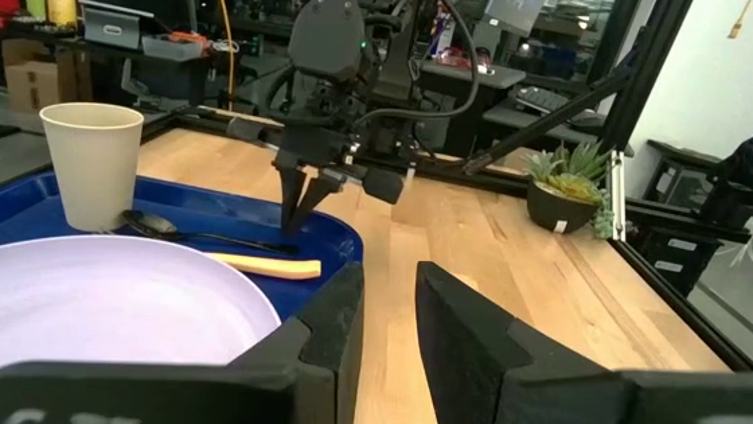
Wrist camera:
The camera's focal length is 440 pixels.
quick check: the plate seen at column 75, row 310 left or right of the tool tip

left

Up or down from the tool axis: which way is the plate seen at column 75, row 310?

down

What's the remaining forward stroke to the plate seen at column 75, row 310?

17.8 centimeters

